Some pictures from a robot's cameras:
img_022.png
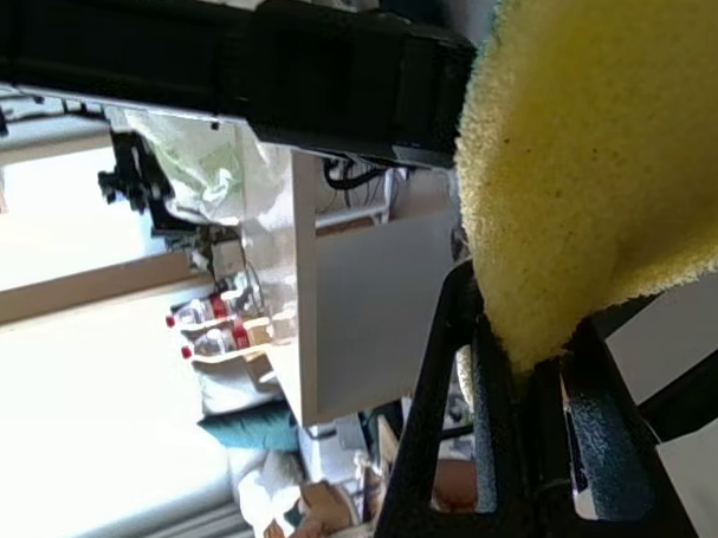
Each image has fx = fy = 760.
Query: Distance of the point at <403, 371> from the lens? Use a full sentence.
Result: The camera sees the point at <403, 371> at a depth of 1.85 metres.
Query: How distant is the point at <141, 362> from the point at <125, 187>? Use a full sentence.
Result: The Euclidean distance from the point at <125, 187> to the point at <141, 362> measures 1.58 metres.
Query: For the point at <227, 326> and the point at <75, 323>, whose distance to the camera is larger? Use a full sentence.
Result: Looking at the point at <227, 326> and the point at <75, 323>, the one further back is the point at <75, 323>.
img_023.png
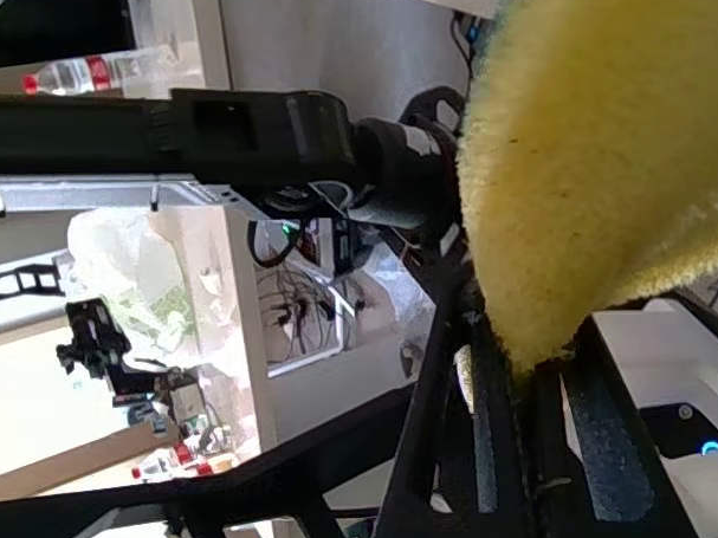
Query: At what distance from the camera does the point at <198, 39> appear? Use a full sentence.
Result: The point at <198, 39> has a depth from the camera of 1.22 metres.
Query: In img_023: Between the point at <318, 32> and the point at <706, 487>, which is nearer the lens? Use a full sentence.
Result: From the camera's viewpoint, the closer of the point at <706, 487> and the point at <318, 32> is the point at <706, 487>.
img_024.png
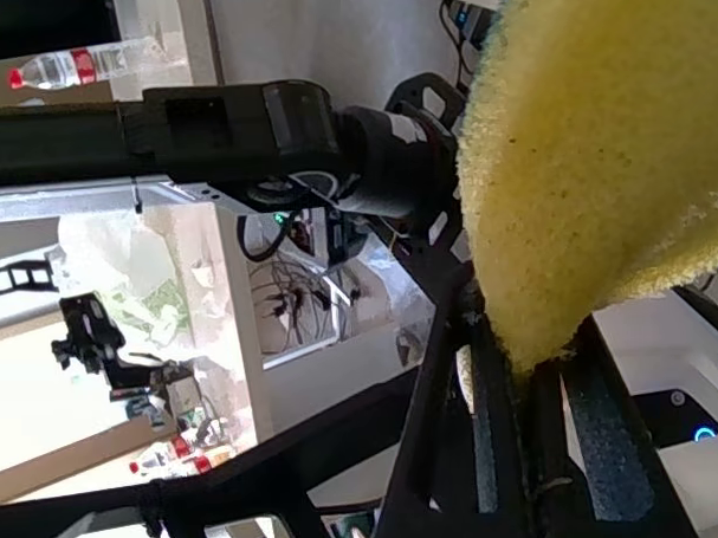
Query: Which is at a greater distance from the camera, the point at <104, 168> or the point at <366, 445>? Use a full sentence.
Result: Of the point at <104, 168> and the point at <366, 445>, the more distant from the viewpoint is the point at <104, 168>.
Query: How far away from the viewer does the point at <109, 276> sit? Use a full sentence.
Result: The point at <109, 276> sits 1.73 metres from the camera.
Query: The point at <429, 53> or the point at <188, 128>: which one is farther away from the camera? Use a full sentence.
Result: Of the point at <429, 53> and the point at <188, 128>, the camera is farther from the point at <429, 53>.
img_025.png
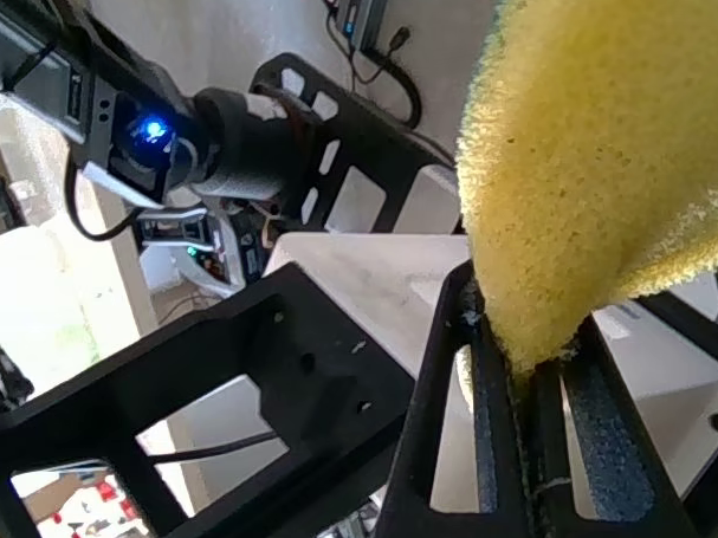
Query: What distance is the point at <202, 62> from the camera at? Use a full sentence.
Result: The scene depth at the point at <202, 62> is 2.70 metres.
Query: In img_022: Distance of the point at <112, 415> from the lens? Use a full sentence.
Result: The scene depth at the point at <112, 415> is 3.97 metres.
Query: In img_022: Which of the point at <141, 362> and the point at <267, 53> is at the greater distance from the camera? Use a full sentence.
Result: Of the point at <141, 362> and the point at <267, 53>, the one farther from the camera is the point at <141, 362>.
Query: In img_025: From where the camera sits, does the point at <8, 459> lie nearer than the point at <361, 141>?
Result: yes
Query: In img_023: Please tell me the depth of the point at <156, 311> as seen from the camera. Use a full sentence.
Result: Relative to the camera, the point at <156, 311> sits at a depth of 1.74 metres.
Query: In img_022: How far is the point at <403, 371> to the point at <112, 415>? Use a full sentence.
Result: In the real scene, the point at <403, 371> and the point at <112, 415> are separated by 2.56 metres, point to point.
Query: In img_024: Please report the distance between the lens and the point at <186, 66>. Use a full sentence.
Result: The distance between the camera and the point at <186, 66> comes out to 1.24 metres.
